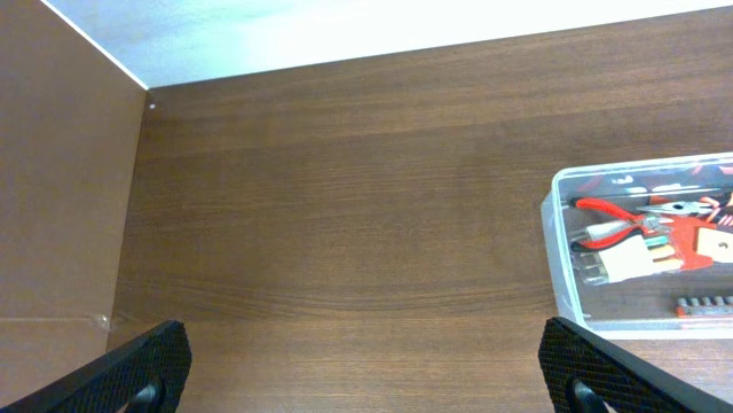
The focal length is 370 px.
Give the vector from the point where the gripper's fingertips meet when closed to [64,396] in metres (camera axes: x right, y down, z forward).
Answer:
(-0.047, -0.004, -0.036)

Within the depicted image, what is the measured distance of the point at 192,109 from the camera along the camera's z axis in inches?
26.37

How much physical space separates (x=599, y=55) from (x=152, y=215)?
2.489 ft

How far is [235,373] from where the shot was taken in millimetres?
523

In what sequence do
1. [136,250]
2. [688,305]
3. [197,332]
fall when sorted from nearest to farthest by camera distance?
[688,305]
[197,332]
[136,250]

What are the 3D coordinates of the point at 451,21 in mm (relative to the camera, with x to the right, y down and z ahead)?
(128, -286, 569)

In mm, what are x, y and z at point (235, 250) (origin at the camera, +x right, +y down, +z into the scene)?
(-207, 67, 577)

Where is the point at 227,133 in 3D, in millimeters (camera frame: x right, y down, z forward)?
(-244, -127, 642)

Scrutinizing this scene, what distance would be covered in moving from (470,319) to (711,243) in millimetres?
307

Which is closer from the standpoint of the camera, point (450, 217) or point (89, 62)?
point (450, 217)

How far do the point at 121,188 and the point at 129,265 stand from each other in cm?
13.3

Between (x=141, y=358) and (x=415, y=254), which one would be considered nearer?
(x=141, y=358)

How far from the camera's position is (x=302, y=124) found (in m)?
0.621

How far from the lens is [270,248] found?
0.568 metres

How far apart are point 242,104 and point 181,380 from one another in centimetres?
62.9

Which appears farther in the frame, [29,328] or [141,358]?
[29,328]

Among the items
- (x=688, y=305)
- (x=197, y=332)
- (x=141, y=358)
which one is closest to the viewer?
(x=141, y=358)

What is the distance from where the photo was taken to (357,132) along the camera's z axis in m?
0.598

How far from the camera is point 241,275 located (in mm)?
564

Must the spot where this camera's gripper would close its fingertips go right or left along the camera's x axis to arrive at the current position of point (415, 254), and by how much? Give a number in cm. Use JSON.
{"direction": "right", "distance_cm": 6.7}

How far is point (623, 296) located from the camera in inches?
18.34

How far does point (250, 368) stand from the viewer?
0.521 m

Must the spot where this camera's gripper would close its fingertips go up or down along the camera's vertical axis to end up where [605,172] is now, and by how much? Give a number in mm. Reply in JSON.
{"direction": "up", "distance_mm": 73}

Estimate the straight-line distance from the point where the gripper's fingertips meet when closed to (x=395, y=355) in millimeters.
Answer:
432

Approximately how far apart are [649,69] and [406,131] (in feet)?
1.208

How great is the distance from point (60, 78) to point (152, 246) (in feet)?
0.899

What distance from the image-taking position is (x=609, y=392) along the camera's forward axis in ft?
0.231
